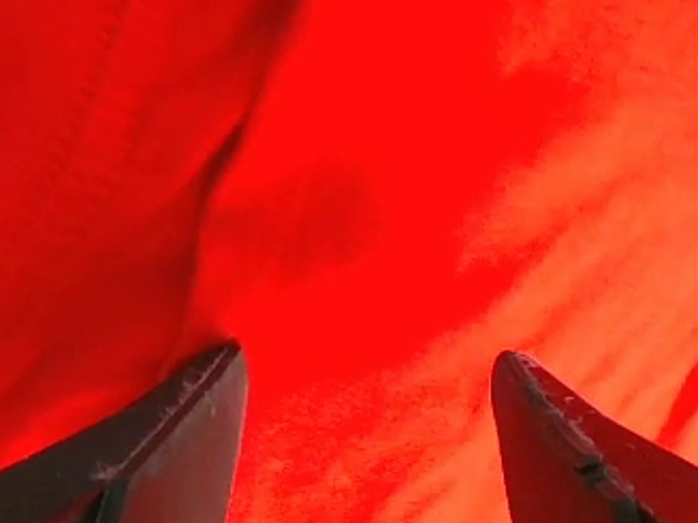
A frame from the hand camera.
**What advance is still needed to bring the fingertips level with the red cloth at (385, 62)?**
Roughly 3.5 cm.

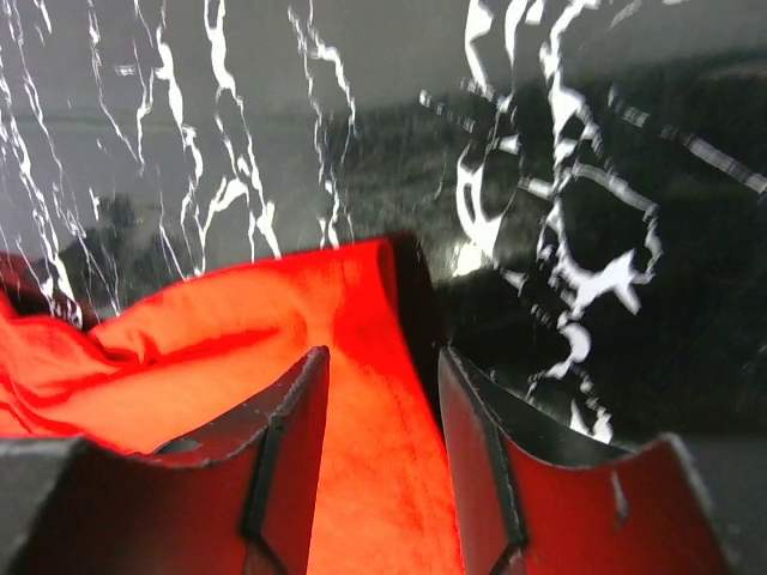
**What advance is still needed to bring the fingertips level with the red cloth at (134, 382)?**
Roughly 4.2 cm.

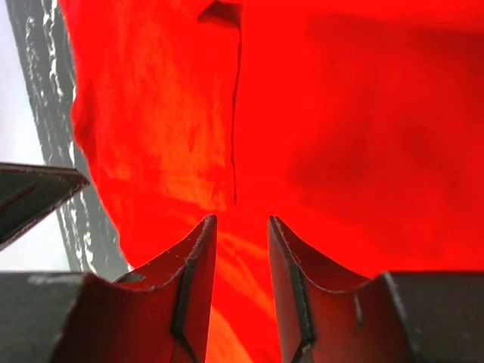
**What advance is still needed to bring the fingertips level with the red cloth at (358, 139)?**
Roughly 1.6 cm.

